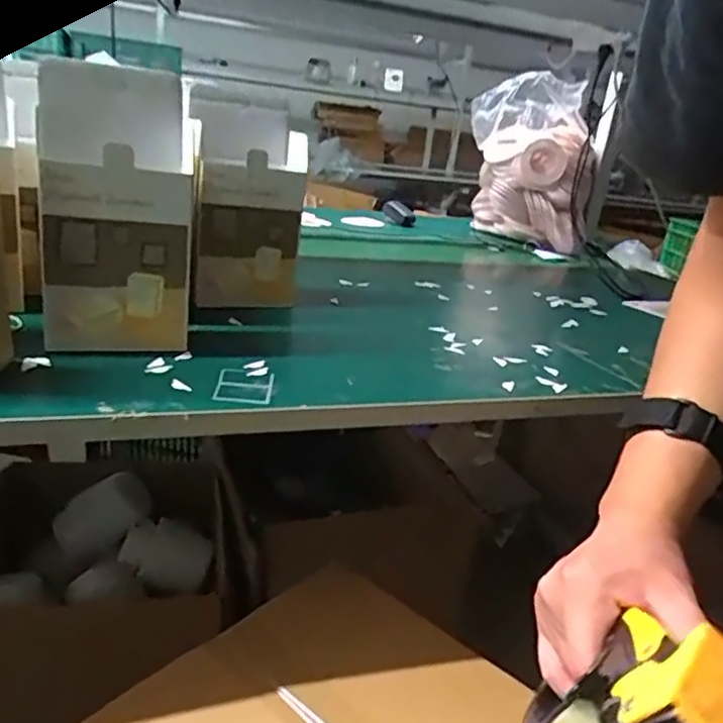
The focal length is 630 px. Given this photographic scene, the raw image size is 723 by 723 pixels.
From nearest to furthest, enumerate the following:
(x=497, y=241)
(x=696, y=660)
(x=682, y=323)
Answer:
(x=696, y=660) < (x=682, y=323) < (x=497, y=241)

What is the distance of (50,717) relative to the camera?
0.81 m

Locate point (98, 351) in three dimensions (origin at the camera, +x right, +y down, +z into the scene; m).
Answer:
(-0.230, -0.008, 0.549)

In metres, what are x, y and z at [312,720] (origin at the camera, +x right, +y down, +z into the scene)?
(-0.039, 0.283, 0.496)

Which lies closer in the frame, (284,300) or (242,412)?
(242,412)

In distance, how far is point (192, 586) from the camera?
0.96 m

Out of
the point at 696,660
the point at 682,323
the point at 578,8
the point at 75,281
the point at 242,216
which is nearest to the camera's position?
the point at 696,660

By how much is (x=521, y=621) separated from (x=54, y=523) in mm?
936

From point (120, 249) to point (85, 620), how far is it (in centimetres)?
54.6

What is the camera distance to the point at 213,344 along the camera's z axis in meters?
0.61

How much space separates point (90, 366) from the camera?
534 millimetres

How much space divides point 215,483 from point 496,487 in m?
0.65

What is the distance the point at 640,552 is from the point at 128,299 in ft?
1.44

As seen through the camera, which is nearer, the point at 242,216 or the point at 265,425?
the point at 265,425

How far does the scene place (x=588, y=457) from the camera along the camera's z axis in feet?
4.94

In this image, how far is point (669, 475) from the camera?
1.269 feet

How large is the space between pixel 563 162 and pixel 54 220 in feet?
3.82

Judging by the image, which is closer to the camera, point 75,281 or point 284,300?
point 75,281

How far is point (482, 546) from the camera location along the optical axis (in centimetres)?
132.7

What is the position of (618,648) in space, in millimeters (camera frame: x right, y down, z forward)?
(126, 141, 309)

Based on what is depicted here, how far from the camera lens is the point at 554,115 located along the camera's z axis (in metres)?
1.42

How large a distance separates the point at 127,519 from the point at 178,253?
0.71 meters

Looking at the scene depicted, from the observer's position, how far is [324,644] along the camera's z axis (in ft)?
2.02
